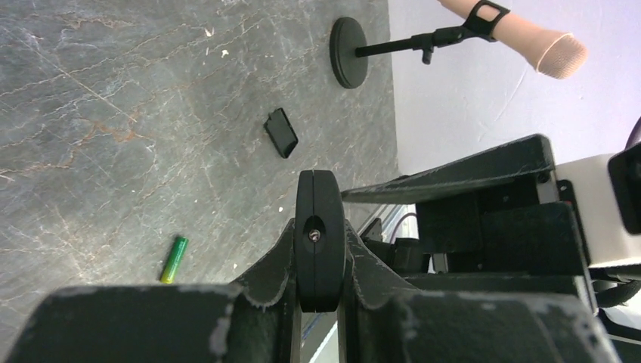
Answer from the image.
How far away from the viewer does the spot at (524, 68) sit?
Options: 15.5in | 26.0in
26.0in
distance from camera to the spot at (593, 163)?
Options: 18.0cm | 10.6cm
18.0cm
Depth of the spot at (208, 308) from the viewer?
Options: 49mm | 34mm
34mm
